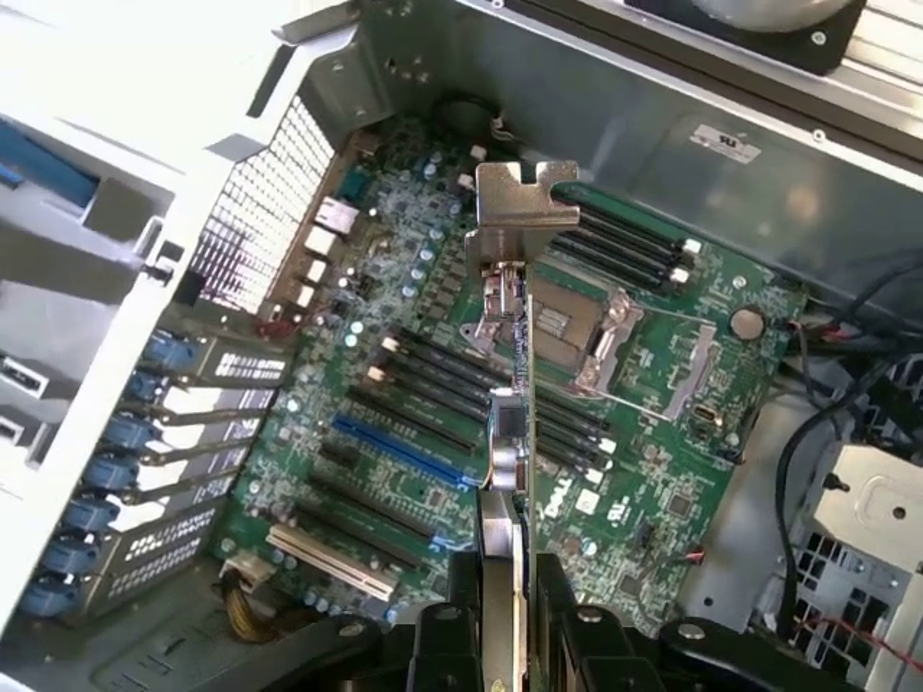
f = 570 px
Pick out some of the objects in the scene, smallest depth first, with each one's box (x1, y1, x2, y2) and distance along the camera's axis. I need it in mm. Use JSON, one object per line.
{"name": "black cable", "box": [835, 257, 923, 323], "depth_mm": 289}
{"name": "black cable", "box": [795, 324, 844, 440], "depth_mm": 330}
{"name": "black cable", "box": [431, 91, 500, 118], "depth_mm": 338}
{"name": "black cable", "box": [636, 549, 705, 626], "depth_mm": 341}
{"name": "black cable", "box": [809, 337, 923, 358], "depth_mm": 344}
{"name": "green computer motherboard", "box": [212, 120, 805, 631], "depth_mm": 358}

